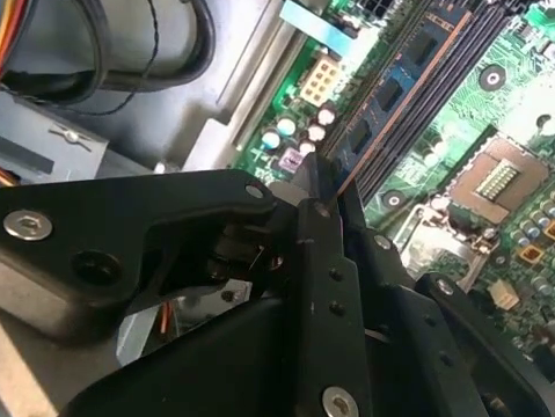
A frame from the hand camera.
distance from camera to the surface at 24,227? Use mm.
71 millimetres

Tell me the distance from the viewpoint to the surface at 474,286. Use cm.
26.1 centimetres

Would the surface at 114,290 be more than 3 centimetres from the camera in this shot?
Yes

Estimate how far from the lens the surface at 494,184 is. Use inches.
8.9 inches

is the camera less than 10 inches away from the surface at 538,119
Yes

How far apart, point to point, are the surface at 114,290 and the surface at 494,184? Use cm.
20.7 centimetres

